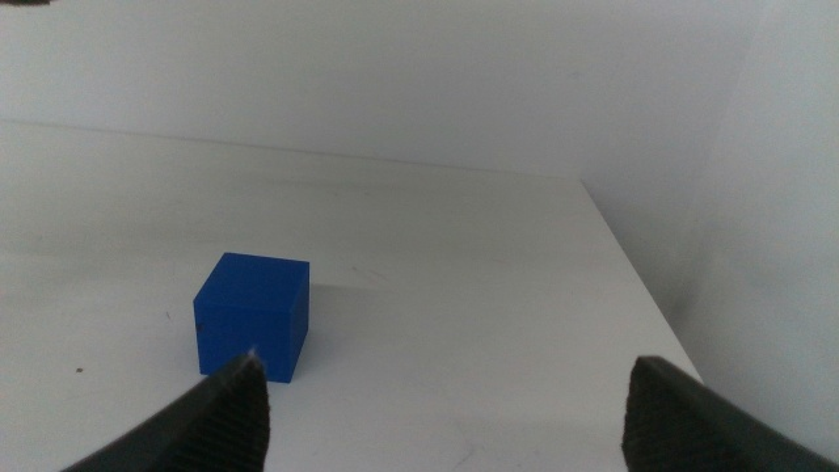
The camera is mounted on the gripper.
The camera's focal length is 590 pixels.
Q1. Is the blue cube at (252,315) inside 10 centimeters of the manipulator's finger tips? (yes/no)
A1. no

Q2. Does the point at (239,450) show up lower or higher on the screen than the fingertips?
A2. lower

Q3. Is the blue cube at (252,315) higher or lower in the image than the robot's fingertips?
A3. higher

